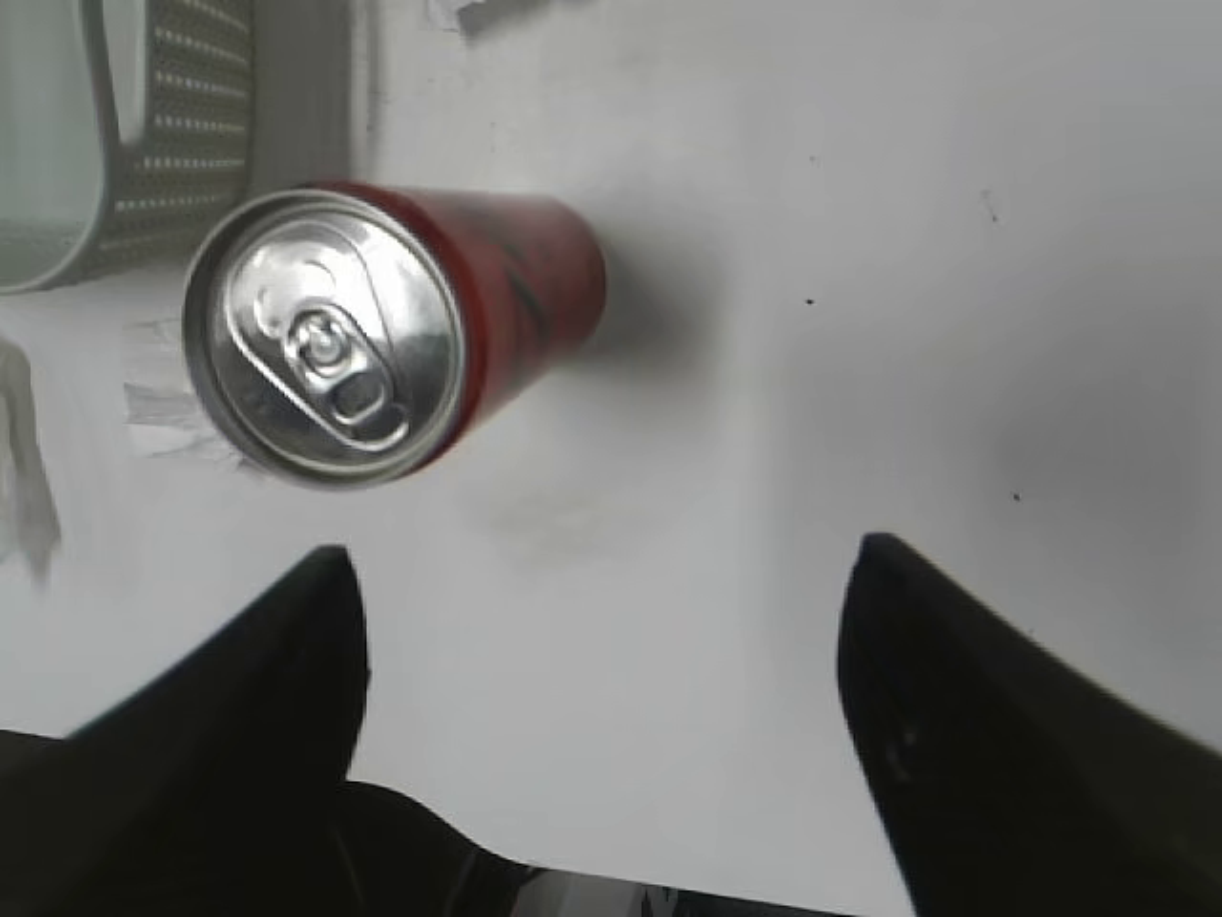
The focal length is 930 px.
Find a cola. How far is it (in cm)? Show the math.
Position in the image: (373, 325)
Endpoints: (395, 190), (395, 478)
Span in the image = 478 - 190 = 288 px
Real span ≈ 5.2 cm
Distance from the camera = focal length · real span / span in the image = 930 · 5.2 / 288 = 16.8 cm
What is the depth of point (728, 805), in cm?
33.3
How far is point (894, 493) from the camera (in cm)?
29.9
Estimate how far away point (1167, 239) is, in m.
0.27
